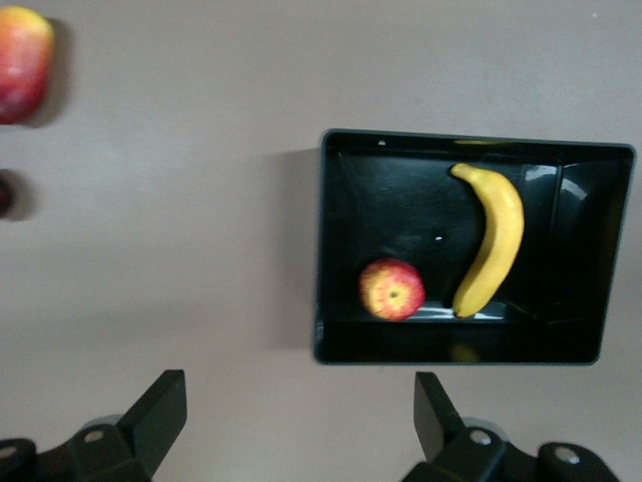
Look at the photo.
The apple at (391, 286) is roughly 7.4 cm across.
